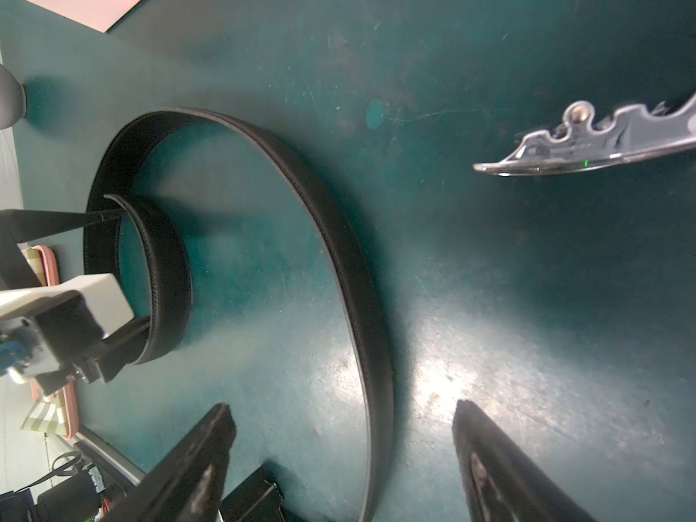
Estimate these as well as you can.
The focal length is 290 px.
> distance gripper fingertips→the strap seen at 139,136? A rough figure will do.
Something like 0.30 metres.
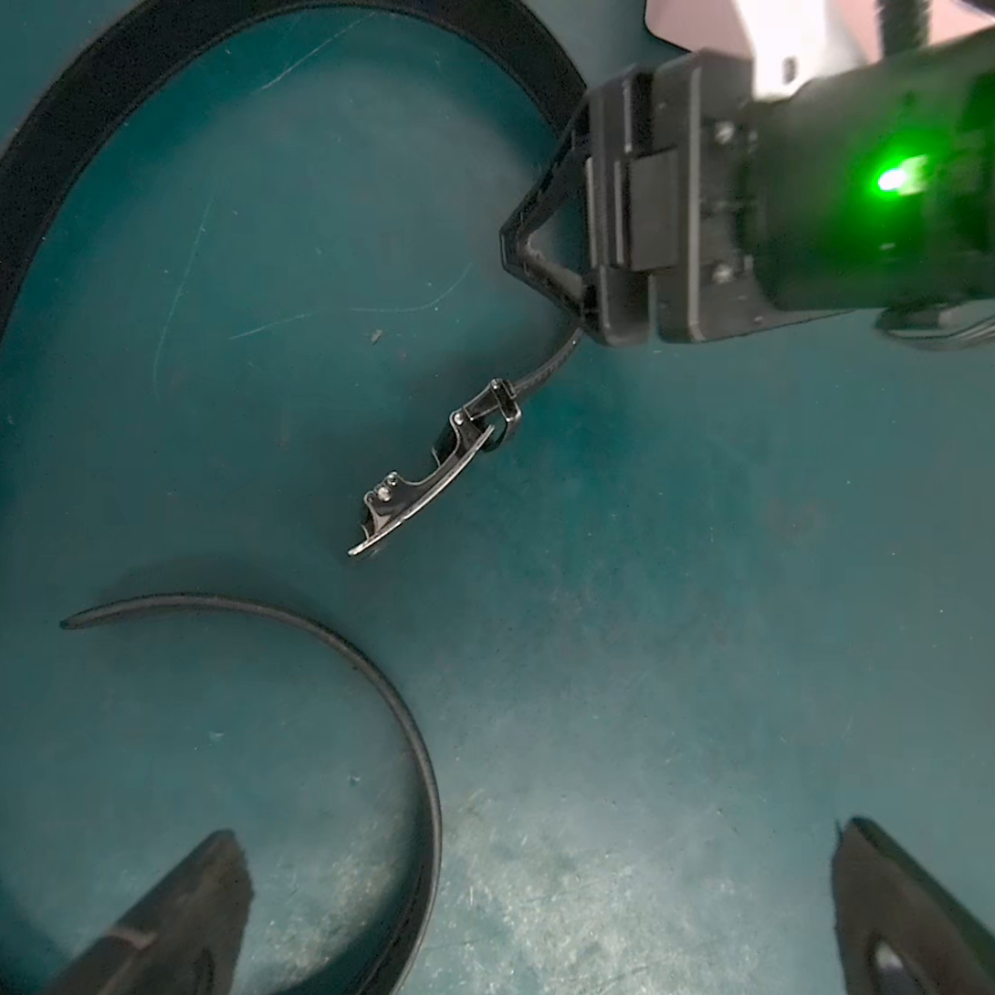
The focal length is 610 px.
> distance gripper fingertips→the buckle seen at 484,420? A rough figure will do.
Something like 0.19 metres.
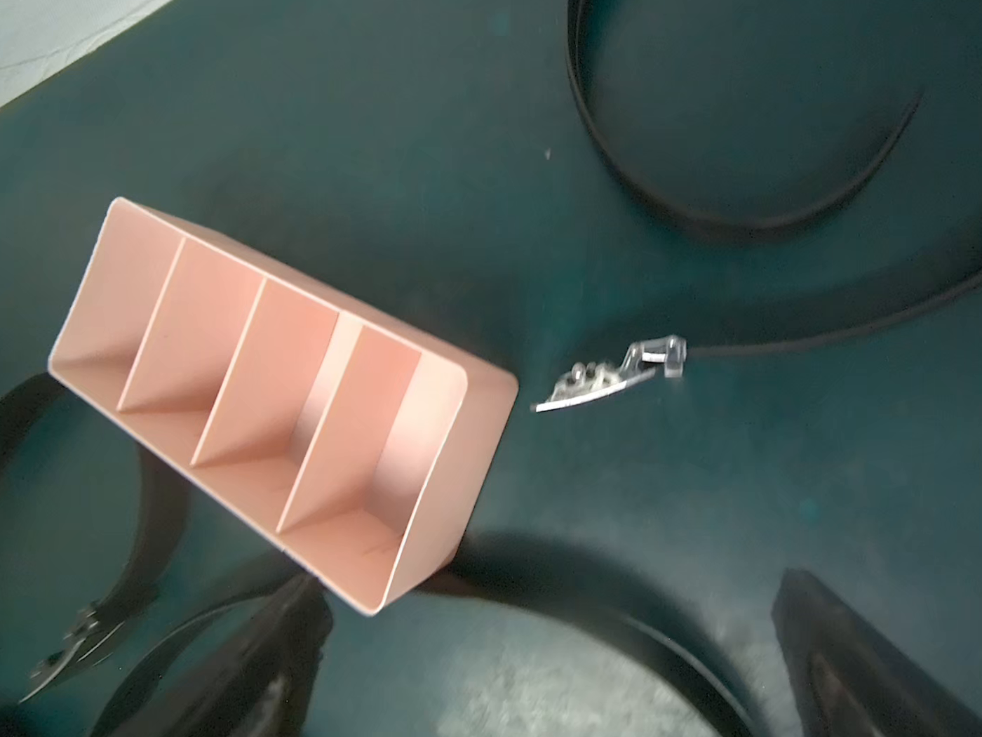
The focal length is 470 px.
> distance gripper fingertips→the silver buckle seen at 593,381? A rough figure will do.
Something like 0.15 metres.
